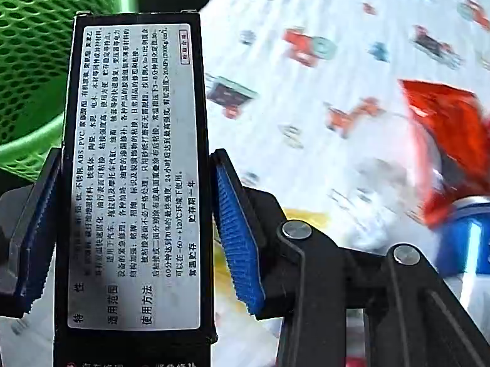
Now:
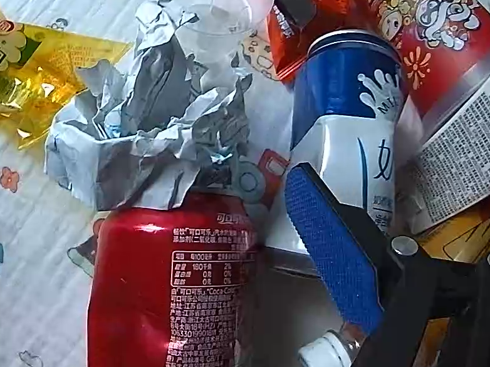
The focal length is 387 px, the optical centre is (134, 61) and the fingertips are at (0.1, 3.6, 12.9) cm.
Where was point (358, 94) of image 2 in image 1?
[488, 256]
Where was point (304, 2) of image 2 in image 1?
[454, 167]
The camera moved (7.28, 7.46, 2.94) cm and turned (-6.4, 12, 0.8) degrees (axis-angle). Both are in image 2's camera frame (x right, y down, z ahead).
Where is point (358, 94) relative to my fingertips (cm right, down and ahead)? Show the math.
In image 1: (488, 256)
Lens distortion: too large to triangulate
Estimated depth ≈ 13.8 cm
Right of the camera ≈ 9.1 cm
Down from the camera ≈ 1.3 cm
From the fingertips = (right, down, depth) - fingertips = (9.1, 1.3, 13.8) - (0.1, 3.6, 12.9) = (9.0, -2.3, 0.9) cm
Between the fingers? no
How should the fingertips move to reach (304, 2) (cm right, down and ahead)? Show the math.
In image 1: (454, 167)
Lens distortion: too large to triangulate
Estimated depth ≈ 18.7 cm
Right of the camera ≈ 8.9 cm
Down from the camera ≈ -3.1 cm
From the fingertips = (right, down, depth) - fingertips = (8.9, -3.1, 18.7) - (0.1, 3.6, 12.9) = (8.8, -6.7, 5.8) cm
Between the fingers? no
